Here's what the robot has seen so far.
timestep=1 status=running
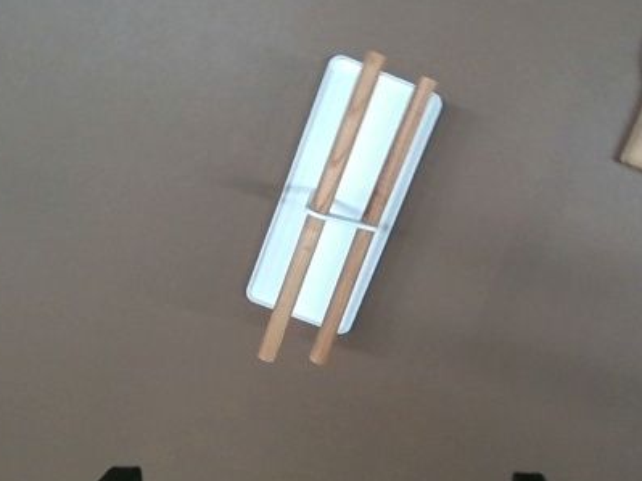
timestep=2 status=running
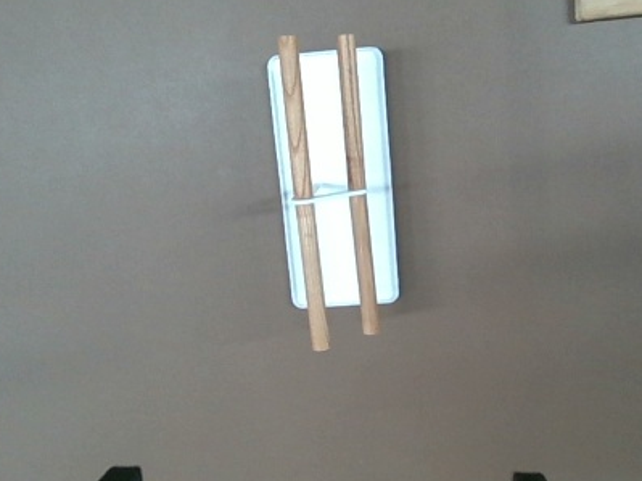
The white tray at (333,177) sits 557 millimetres from the camera.
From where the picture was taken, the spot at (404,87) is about 583 millimetres away.
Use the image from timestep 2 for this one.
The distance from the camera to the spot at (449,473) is 651 millimetres.
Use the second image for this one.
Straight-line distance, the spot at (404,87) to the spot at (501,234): 168 millimetres.
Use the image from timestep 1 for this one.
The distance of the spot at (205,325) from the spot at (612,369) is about 410 millimetres.
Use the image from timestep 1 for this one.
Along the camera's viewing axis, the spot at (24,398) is 638 millimetres out.
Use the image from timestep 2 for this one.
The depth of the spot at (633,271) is 594 millimetres.
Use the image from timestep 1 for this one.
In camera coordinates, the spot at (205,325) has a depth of 616 millimetres.
